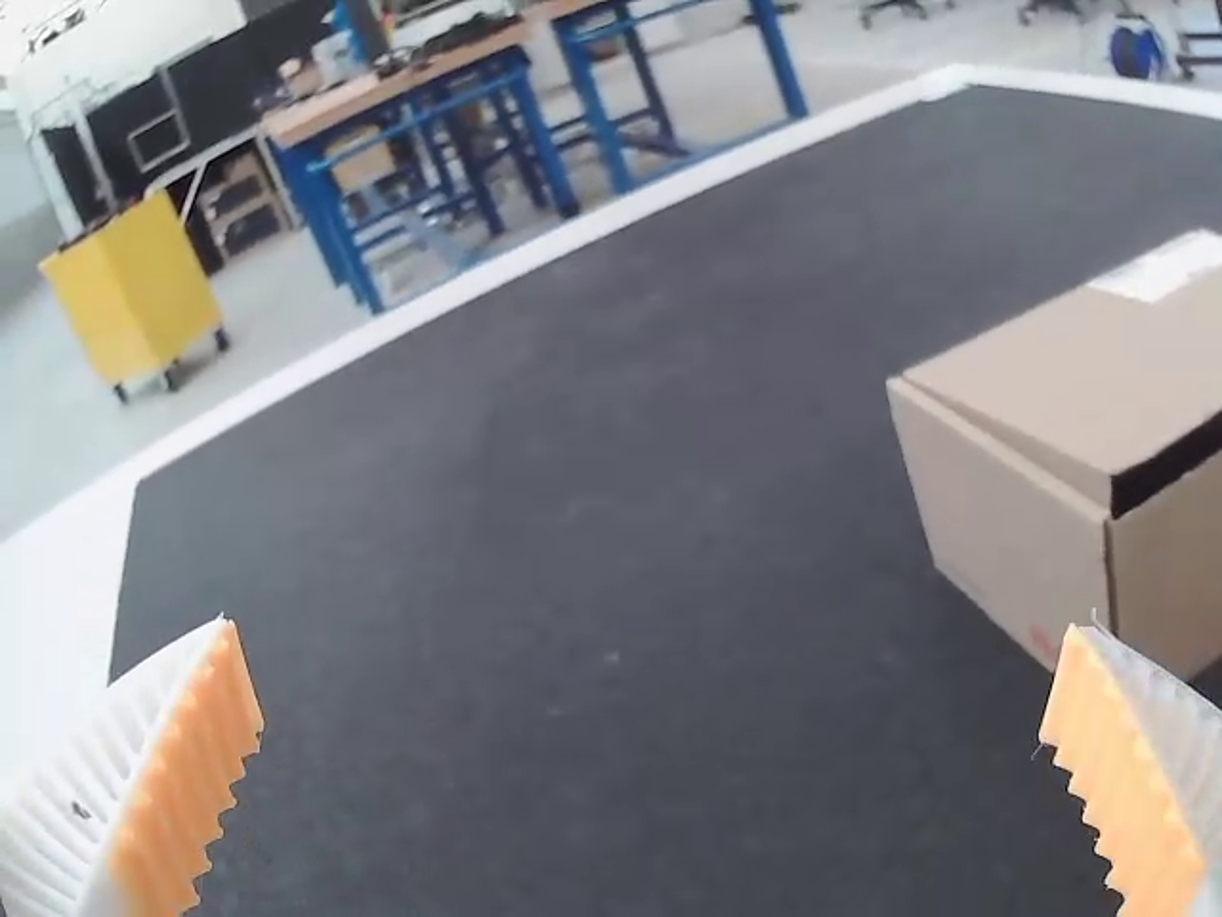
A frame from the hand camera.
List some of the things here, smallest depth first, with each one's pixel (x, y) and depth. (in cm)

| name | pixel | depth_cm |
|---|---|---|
| brown cardboard box | [1064, 459] | 28.5 |
| blue cable reel | [1137, 50] | 392.5 |
| yellow tool cart | [134, 291] | 441.6 |
| blue workbench | [443, 178] | 470.0 |

